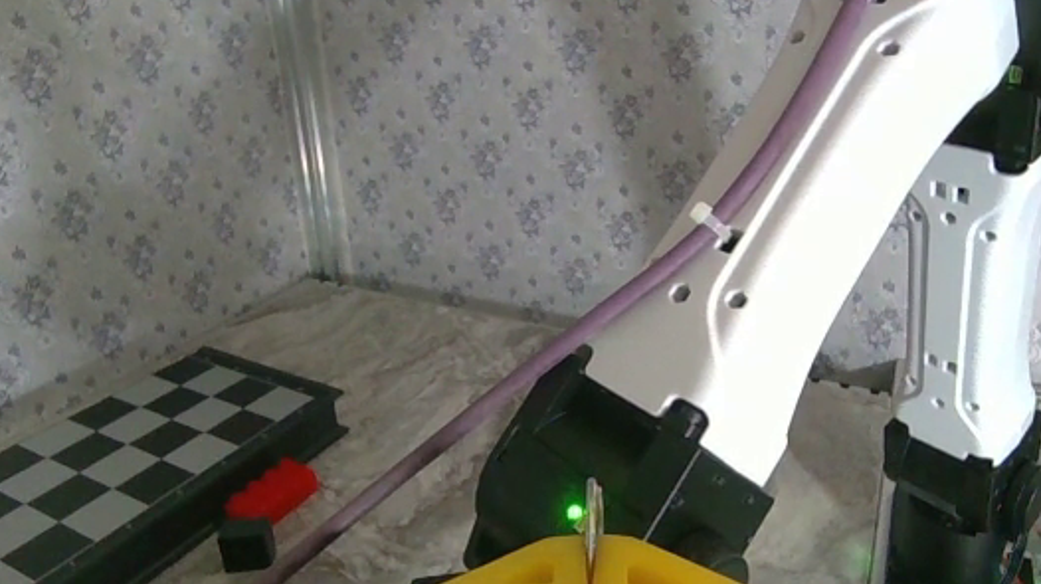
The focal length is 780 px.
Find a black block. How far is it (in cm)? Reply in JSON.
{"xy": [246, 539], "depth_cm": 52.8}
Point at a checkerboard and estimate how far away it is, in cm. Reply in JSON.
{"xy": [72, 517], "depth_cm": 52.7}
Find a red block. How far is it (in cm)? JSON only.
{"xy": [285, 484], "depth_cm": 59.3}
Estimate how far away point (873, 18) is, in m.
0.245
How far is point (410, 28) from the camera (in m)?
0.897
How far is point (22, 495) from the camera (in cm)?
54.9
